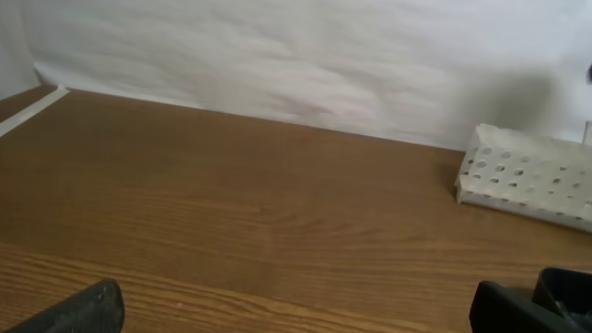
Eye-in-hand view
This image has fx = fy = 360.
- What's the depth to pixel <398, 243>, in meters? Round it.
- In this image, the depth of pixel <398, 243> is roughly 0.39 meters.
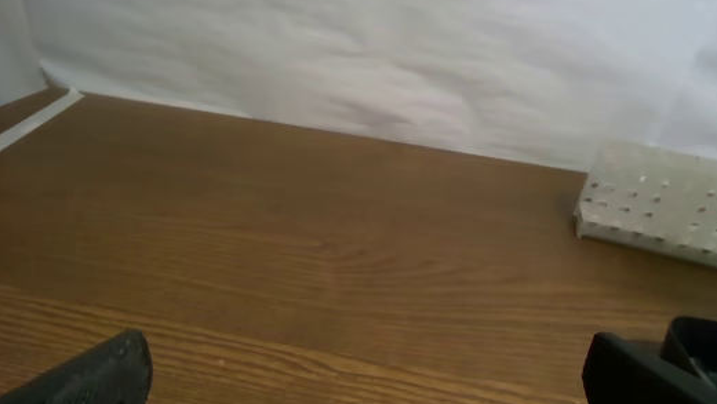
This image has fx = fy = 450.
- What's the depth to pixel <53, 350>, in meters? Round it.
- In this image, the depth of pixel <53, 350> is roughly 0.29 meters.
